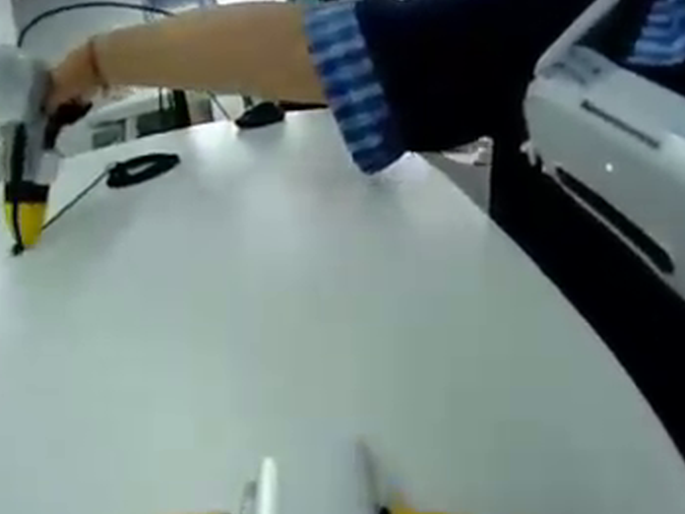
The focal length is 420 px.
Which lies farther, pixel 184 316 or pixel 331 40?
pixel 331 40

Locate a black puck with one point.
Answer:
[142,166]

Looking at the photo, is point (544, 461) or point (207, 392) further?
point (207, 392)

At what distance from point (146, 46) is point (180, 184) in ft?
0.535

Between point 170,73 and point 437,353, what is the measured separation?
0.332 meters

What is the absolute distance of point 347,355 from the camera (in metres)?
0.184

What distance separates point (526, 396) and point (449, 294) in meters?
0.078

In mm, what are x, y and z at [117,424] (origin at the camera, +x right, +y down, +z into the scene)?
(-96, 70, 148)

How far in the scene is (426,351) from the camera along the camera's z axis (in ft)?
0.604

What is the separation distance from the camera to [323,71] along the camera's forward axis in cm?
32.2

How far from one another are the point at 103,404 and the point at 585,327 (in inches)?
9.65

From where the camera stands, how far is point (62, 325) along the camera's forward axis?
212 mm

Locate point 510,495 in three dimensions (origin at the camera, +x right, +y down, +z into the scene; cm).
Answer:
(6.1, 7.8, 11.7)

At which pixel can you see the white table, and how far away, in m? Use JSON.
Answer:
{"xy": [250, 304], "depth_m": 0.222}

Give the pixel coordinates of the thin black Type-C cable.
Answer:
[79,193]

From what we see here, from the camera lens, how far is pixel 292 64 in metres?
0.328

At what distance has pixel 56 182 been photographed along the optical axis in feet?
1.851

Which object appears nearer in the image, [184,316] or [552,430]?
[552,430]

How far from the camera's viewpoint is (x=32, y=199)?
31.5cm

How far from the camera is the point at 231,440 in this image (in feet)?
0.471
